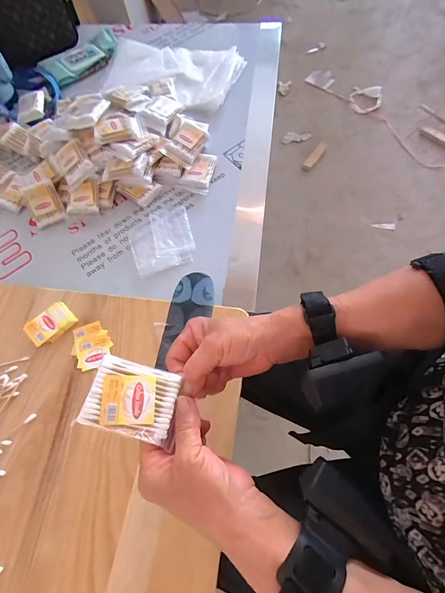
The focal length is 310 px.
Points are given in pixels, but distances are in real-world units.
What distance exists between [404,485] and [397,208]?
1037 millimetres

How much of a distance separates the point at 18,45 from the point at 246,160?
1.993ft

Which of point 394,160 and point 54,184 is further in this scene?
point 394,160

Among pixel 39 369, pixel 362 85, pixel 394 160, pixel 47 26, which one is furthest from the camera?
pixel 362 85

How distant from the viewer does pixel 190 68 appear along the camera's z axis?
0.734 metres

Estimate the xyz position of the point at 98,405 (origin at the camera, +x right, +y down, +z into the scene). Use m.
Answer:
(-0.102, 0.089, 0.256)

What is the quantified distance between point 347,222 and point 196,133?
0.671 m

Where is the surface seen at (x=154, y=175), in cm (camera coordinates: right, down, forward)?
(-13.0, -23.0, 59.1)

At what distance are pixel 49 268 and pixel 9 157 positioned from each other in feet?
0.979

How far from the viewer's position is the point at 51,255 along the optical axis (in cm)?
55.7

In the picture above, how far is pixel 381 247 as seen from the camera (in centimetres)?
103.4

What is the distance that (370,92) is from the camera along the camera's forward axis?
4.268 feet

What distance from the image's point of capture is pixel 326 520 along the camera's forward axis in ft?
0.752

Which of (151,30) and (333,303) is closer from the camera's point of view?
(333,303)

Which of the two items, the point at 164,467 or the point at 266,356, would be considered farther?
the point at 266,356

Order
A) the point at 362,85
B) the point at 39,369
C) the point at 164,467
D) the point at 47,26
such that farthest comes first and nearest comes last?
the point at 362,85 > the point at 47,26 > the point at 39,369 > the point at 164,467

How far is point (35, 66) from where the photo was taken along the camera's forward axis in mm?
746

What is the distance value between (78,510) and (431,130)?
1567 millimetres

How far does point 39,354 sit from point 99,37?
2.738 ft

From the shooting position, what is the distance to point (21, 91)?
726mm

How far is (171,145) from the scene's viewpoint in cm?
58.5

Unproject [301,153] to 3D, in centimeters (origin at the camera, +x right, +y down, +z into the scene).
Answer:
(31.7, -57.5, 124.9)

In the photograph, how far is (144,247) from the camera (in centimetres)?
54.1
